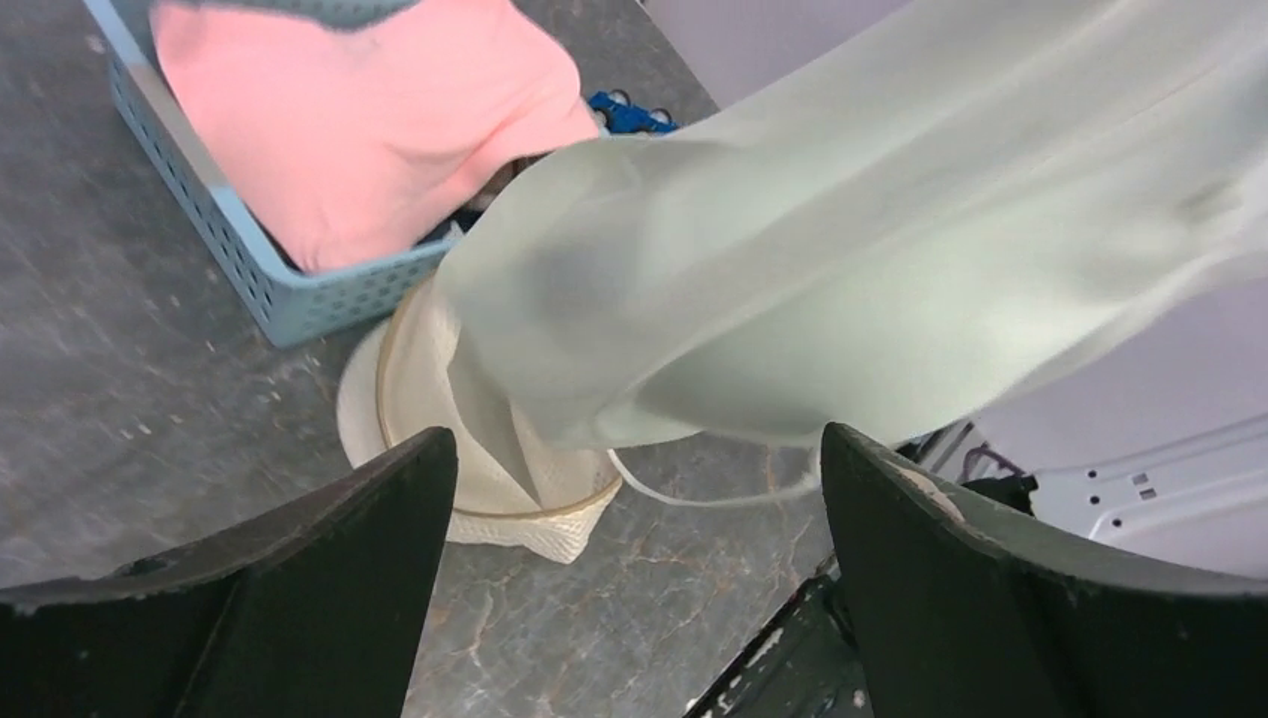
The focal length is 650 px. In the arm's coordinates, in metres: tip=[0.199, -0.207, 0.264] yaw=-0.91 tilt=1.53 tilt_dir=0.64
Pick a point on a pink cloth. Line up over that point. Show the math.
Pink cloth: at (358, 126)
Where the gripper would land: (373, 658)
Offset right in the image: about -0.092 m
Offset up in the image: about 0.256 m
Image right, in the arm's axes = (cos(yaw), sin(yaw)) = (cos(-0.91), sin(-0.91)) = (0.614, -0.790)
Image up, in the arm's axes = (-sin(yaw), cos(yaw)) = (0.790, 0.614)
Move = offset right * image right + offset up * image up = -0.092 * (0.614, -0.790) + 0.256 * (0.790, 0.614) = (0.146, 0.230) m
Goal = tip + move = (0.199, -0.207) + (0.146, 0.230) = (0.345, 0.023) m
Distance to move = sqrt(0.146^2 + 0.230^2) = 0.272 m
Lined up already (within 0.02 m)? 0.272 >= 0.02, so no
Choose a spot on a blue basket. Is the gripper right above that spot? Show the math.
Blue basket: at (301, 305)
Where the gripper would land: (373, 658)
Offset right in the image: about -0.086 m
Offset up in the image: about 0.150 m
Image right, in the arm's axes = (cos(yaw), sin(yaw)) = (cos(-0.91), sin(-0.91)) = (0.614, -0.790)
Image up, in the arm's axes = (-sin(yaw), cos(yaw)) = (0.790, 0.614)
Move = offset right * image right + offset up * image up = -0.086 * (0.614, -0.790) + 0.150 * (0.790, 0.614) = (0.066, 0.160) m
Goal = tip + move = (0.199, -0.207) + (0.066, 0.160) = (0.265, -0.047) m
Distance to move = sqrt(0.066^2 + 0.160^2) = 0.173 m
Lined up (within 0.02 m)? 0.173 >= 0.02, so no
